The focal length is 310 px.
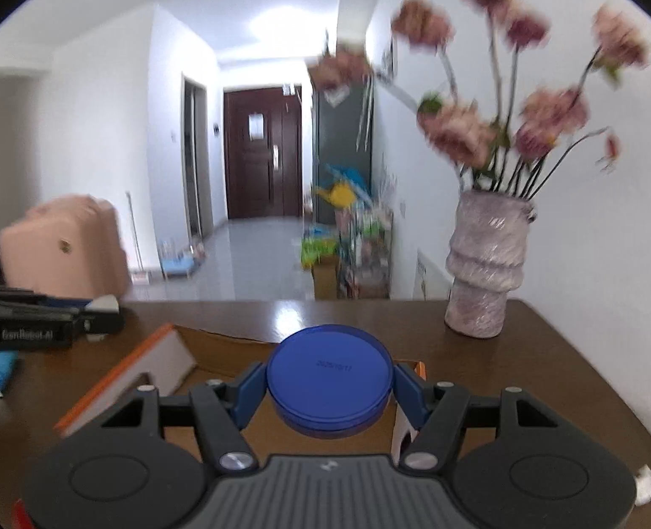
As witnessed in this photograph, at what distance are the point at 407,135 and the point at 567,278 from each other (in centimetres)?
144.2

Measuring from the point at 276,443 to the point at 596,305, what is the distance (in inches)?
21.76

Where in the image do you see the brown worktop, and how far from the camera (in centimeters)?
(540, 371), 38.0 centimeters

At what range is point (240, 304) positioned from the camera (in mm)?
605

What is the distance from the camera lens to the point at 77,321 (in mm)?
156

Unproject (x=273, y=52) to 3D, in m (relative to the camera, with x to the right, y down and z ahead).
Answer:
(-0.742, -3.043, 3.681)

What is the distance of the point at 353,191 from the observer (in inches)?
101.09

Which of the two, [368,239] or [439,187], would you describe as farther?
[368,239]

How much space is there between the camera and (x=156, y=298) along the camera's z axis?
239.8cm

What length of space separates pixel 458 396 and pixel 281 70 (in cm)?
497.0

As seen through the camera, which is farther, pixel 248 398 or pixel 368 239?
pixel 368 239

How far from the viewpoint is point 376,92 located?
247.3cm

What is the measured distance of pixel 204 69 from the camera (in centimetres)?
338.8

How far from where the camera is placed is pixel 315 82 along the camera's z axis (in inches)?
12.21

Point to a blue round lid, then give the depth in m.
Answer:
(330, 383), 0.125 m

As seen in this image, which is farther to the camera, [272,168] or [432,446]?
[272,168]

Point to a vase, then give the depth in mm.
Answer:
(482, 265), 439 mm

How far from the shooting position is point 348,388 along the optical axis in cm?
12.3

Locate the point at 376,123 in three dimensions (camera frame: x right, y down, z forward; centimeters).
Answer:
(44.2, -126.8, 258.4)

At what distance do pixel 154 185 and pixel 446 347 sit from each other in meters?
2.870
